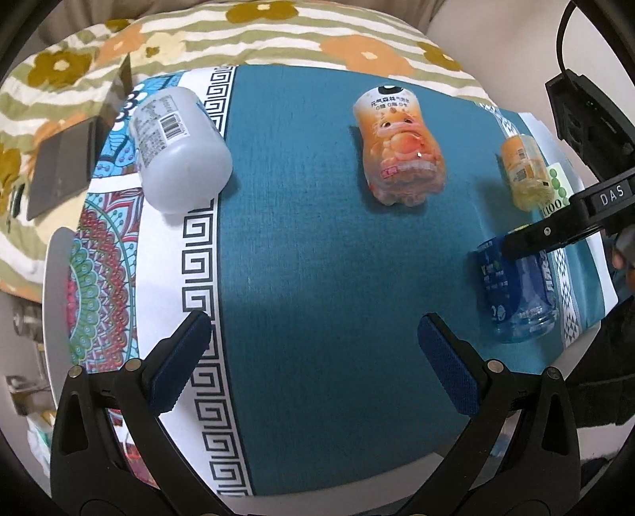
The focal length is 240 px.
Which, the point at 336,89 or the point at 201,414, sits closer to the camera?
the point at 201,414

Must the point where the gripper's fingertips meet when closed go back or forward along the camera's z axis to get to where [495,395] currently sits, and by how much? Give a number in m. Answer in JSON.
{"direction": "back", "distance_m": 0.083}

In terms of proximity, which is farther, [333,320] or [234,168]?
[234,168]

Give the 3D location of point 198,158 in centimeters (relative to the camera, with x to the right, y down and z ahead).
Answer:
(-6.3, -4.6, 11.6)

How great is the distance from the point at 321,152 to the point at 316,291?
0.11 m

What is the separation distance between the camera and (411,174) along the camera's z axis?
139 mm

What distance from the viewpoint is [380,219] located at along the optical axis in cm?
17.7

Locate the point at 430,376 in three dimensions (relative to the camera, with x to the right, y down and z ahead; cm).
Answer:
(8.4, 9.8, 14.6)

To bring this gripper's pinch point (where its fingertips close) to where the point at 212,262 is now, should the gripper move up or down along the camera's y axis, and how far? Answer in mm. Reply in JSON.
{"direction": "up", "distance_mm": 22}

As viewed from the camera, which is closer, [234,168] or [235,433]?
[235,433]

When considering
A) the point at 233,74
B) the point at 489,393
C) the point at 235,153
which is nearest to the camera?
the point at 489,393

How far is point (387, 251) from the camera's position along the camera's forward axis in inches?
6.68

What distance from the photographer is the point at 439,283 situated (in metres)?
0.17

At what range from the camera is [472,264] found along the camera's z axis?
181mm

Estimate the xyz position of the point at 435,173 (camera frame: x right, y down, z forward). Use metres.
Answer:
(0.077, -0.045, 0.140)

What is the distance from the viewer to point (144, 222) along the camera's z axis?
0.473ft

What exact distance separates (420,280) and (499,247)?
0.07 metres

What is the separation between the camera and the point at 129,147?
6.24 inches

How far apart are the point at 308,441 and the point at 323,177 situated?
18.7 centimetres

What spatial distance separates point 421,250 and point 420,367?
8.8 centimetres

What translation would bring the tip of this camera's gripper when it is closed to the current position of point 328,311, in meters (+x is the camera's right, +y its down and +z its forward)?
(0.008, 0.008, 0.019)

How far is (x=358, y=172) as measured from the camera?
7.37 inches

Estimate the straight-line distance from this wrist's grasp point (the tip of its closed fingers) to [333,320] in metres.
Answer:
0.03

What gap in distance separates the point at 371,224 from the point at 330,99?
0.446 ft

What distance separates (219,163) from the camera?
13.1 centimetres

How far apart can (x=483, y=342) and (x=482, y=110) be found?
341 mm

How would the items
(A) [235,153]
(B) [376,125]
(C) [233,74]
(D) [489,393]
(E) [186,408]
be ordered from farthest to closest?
(C) [233,74]
(A) [235,153]
(B) [376,125]
(E) [186,408]
(D) [489,393]
